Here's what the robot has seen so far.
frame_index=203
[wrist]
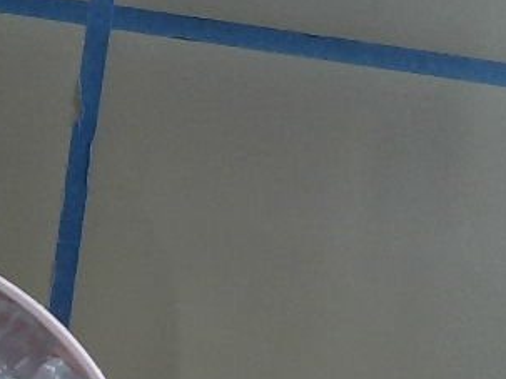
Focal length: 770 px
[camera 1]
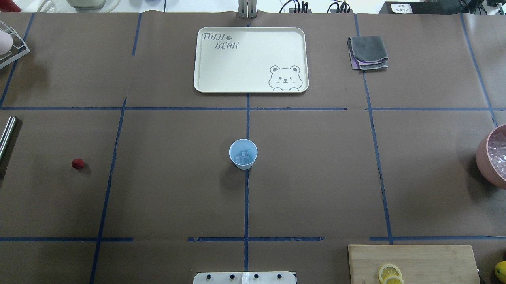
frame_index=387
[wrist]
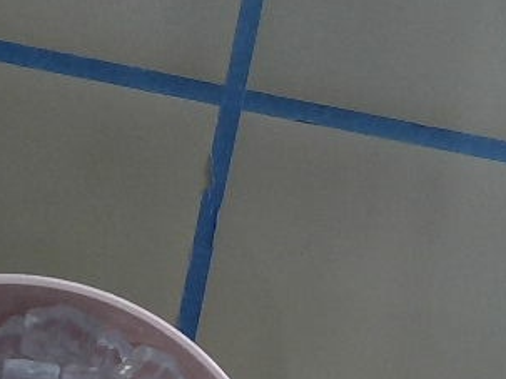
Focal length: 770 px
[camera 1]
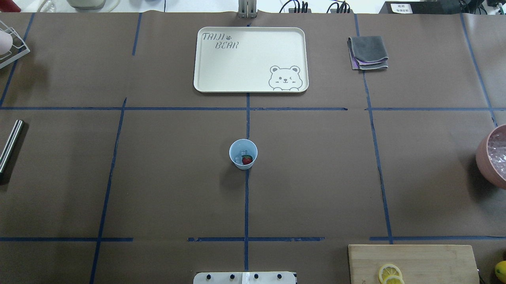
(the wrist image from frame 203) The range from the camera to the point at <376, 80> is 34.2 cm.
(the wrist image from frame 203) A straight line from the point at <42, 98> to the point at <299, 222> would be 12.2 cm long.
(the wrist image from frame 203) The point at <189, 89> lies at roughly 33.3 cm from the camera.
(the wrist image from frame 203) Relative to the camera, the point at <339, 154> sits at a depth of 34.0 cm.
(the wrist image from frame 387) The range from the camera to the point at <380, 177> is 37.8 cm.
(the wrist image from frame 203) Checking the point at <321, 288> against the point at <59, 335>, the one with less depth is the point at <59, 335>.
